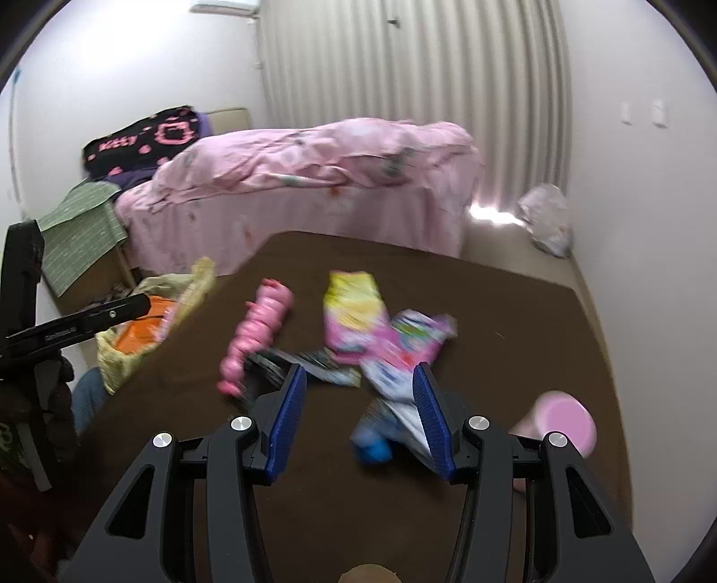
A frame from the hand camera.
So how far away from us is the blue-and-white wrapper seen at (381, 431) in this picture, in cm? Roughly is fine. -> Its depth is about 17 centimeters.
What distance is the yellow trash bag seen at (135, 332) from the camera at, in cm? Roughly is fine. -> Looks like 34 centimeters.
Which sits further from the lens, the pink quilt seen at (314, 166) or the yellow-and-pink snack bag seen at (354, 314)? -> It would be the pink quilt.
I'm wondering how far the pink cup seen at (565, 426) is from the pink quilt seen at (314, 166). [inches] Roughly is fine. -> roughly 23 inches
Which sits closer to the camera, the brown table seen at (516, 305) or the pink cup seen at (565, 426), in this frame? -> I'd say the pink cup.
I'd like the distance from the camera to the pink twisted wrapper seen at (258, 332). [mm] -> I'd estimate 263 millimeters.
